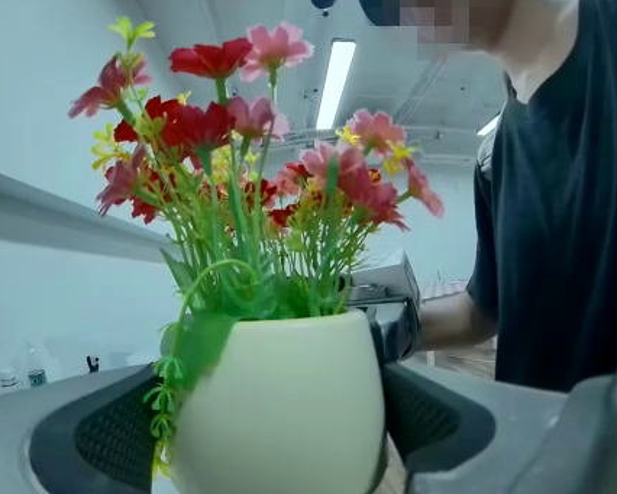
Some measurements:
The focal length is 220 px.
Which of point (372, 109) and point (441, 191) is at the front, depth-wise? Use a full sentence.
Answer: In the comparison between point (372, 109) and point (441, 191), the closer to the camera is point (372, 109).
